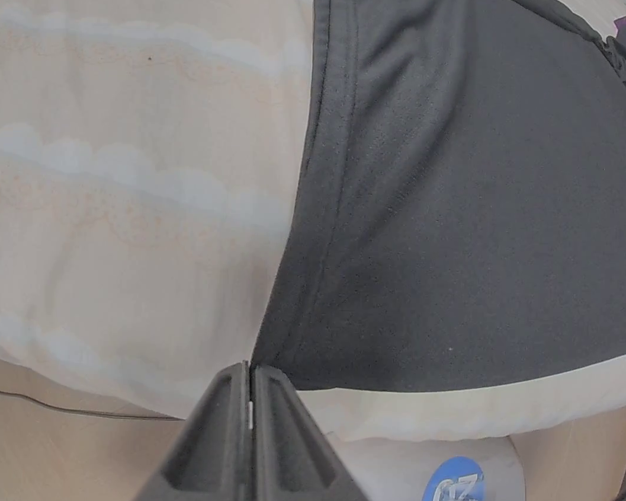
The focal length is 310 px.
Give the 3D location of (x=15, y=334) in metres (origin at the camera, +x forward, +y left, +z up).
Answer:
(0.080, 0.107, -0.036)

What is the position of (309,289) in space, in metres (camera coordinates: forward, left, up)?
(0.111, 0.001, -0.014)

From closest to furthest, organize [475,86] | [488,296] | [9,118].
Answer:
[9,118] → [488,296] → [475,86]

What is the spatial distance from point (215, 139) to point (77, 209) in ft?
0.203

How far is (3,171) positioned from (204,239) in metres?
0.094

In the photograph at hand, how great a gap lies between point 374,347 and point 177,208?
91mm

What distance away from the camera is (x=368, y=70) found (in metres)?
0.140

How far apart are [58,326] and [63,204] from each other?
0.047m

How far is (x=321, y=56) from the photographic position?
0.448 feet

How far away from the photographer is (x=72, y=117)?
0.318ft

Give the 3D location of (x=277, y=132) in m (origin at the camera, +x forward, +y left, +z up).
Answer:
(0.124, 0.014, 0.050)

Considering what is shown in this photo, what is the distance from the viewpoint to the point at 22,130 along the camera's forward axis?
0.089 metres

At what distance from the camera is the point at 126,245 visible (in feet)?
0.319

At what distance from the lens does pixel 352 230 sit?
0.406ft

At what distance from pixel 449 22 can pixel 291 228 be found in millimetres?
196

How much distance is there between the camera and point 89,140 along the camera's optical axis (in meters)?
0.098

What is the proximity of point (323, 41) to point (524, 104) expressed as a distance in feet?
0.483

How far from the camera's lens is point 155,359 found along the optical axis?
0.094 meters

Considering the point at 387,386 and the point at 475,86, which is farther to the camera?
the point at 475,86

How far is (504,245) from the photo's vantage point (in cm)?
15.3

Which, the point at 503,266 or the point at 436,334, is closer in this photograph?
the point at 436,334

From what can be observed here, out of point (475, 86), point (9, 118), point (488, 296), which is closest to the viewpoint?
point (9, 118)
